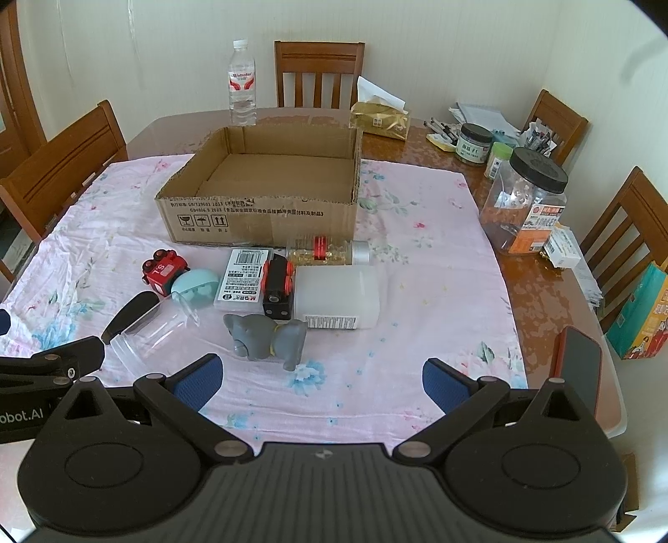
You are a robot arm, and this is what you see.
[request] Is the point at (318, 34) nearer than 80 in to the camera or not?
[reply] yes
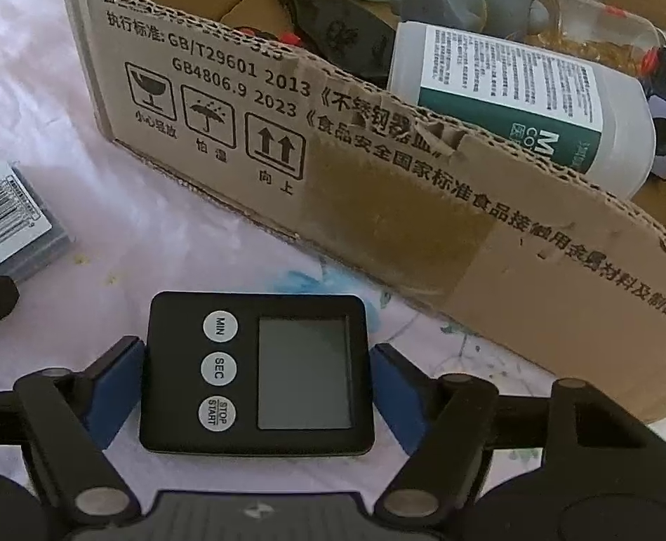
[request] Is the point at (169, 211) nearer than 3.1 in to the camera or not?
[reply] no
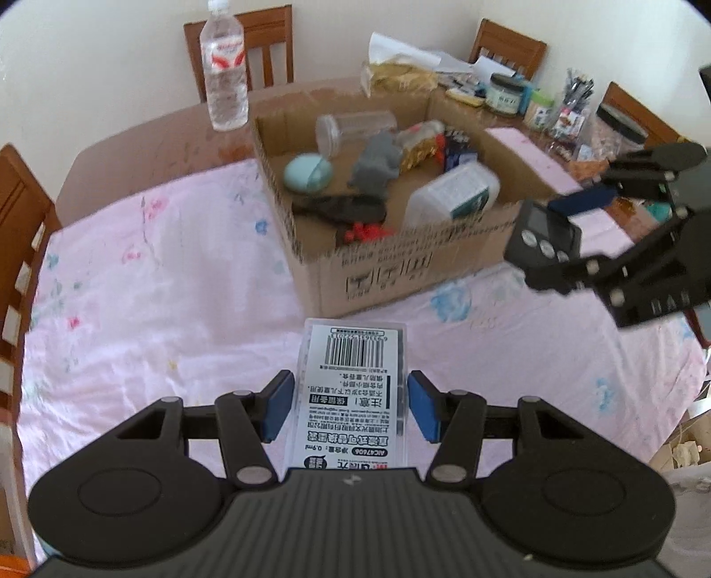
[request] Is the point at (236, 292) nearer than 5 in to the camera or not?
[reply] no
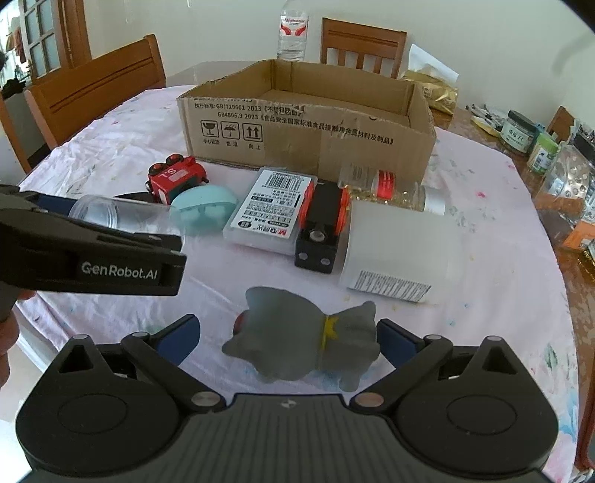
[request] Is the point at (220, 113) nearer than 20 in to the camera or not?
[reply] yes
